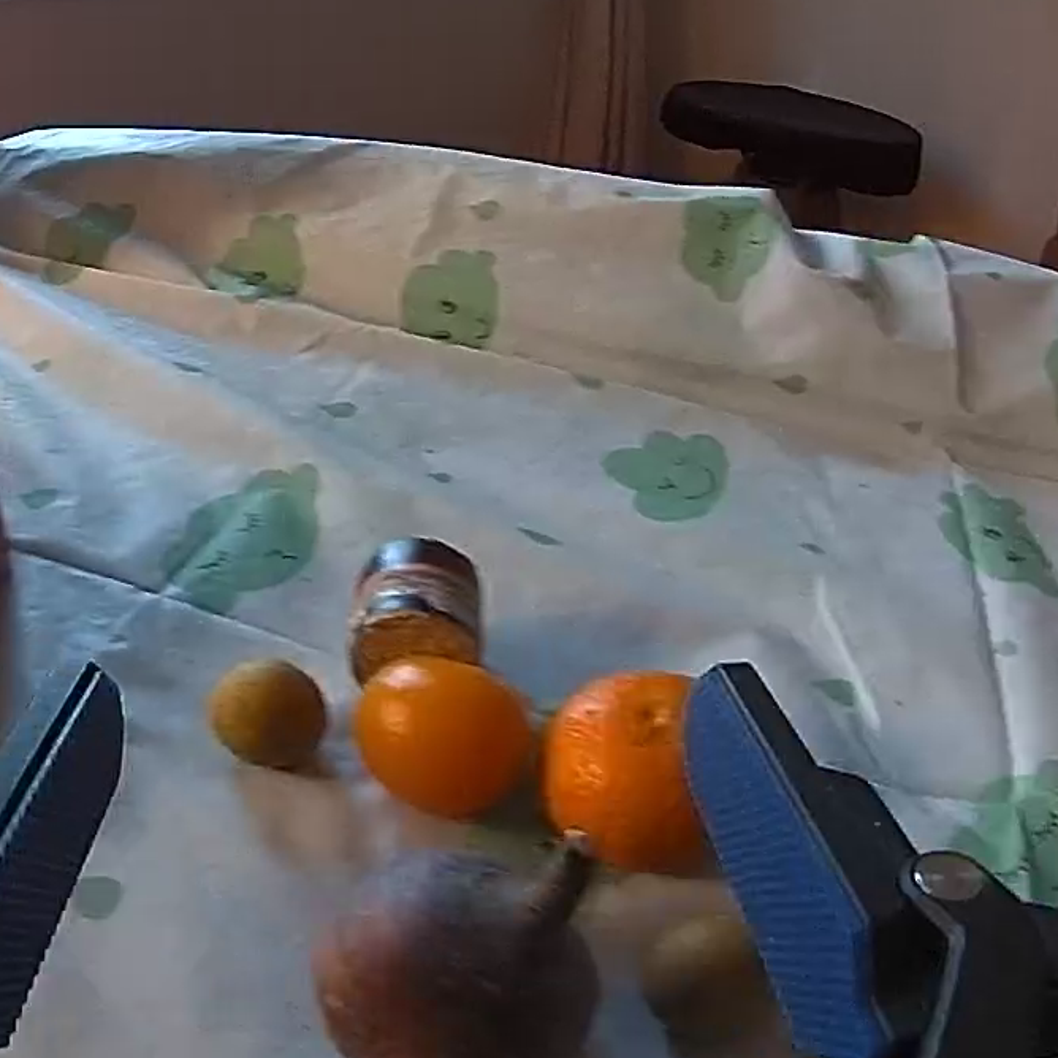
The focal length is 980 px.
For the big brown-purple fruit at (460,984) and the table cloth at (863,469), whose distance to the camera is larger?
table cloth
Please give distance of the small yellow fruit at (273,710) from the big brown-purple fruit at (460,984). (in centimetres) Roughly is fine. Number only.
9
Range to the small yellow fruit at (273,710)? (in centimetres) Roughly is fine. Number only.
21
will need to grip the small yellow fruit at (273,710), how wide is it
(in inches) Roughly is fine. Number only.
1
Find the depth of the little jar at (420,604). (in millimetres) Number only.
226
